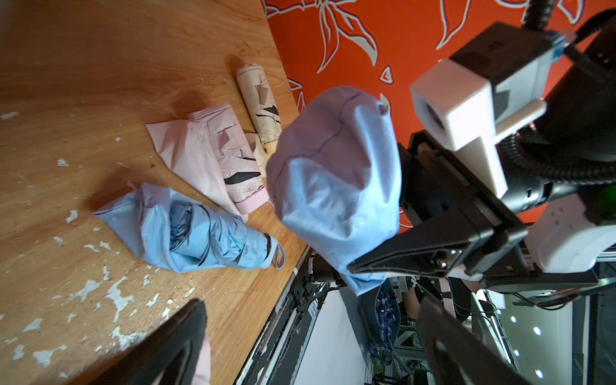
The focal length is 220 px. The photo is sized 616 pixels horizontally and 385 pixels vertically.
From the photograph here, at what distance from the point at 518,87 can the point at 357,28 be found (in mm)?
606

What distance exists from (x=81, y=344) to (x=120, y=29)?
0.30 m

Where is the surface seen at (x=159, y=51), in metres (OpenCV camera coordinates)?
(-0.204, -0.169, 0.289)

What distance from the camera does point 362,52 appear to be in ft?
1.98

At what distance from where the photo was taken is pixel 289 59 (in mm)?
674

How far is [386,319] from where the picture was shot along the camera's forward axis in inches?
31.86

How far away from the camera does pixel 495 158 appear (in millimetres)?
118

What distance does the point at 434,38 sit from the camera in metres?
0.54

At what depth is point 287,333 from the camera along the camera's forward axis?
41.2cm

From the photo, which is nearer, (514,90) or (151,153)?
(514,90)

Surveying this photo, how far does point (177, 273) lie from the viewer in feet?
0.84

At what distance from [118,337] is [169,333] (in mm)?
202

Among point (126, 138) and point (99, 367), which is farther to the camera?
point (126, 138)

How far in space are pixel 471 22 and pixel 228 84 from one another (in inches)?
22.35

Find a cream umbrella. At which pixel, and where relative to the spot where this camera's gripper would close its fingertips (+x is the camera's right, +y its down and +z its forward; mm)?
(260, 99), offset (-97, -203, 313)

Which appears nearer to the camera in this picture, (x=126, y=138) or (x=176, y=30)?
(x=126, y=138)

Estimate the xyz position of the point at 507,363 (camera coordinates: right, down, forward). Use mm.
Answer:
(57, 48, 63)

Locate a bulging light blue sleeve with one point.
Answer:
(336, 176)

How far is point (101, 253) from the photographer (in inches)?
7.94
